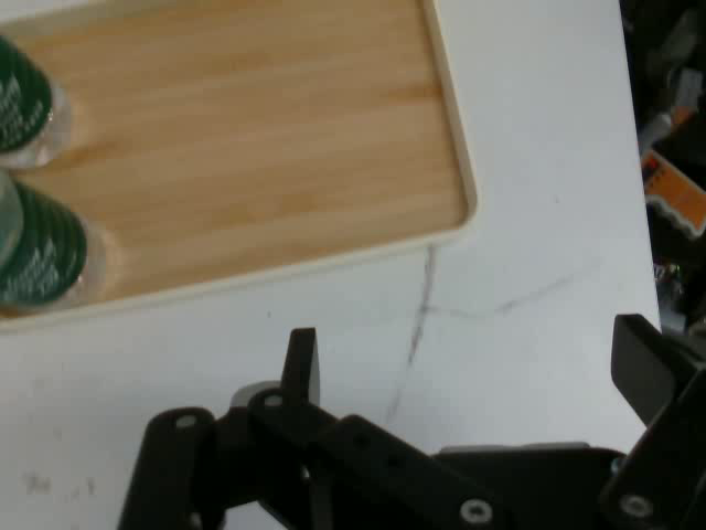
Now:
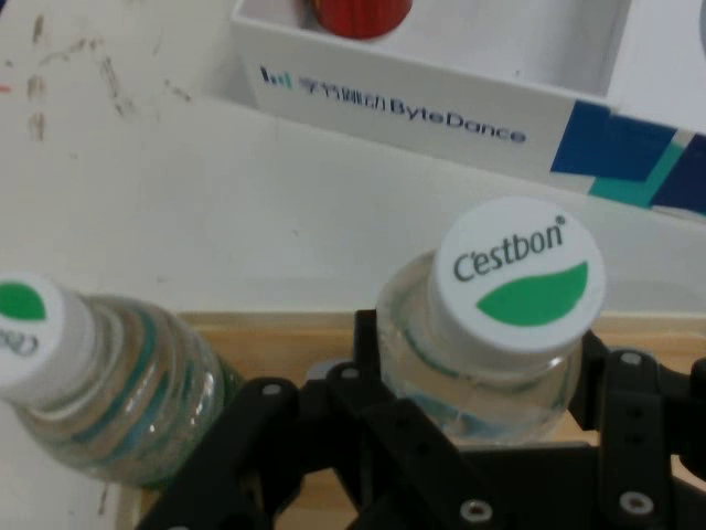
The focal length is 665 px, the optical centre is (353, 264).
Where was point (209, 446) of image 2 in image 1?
on the gripper
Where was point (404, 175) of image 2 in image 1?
out of view
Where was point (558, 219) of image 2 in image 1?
out of view
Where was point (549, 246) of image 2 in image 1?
out of view
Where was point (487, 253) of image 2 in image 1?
out of view
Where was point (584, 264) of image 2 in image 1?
out of view
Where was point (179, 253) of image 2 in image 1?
out of view
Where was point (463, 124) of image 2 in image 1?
out of view
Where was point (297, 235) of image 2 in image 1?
out of view
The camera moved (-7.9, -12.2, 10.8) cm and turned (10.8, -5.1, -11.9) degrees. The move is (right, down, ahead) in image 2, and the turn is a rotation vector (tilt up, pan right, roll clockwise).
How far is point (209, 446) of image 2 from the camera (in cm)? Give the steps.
Match in image 1: it moves with the camera, so can't triangulate
Estimated depth ≈ 11.8 cm
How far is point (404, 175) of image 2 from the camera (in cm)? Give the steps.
Match in image 1: out of view, so can't triangulate
Estimated depth ≈ 38.2 cm
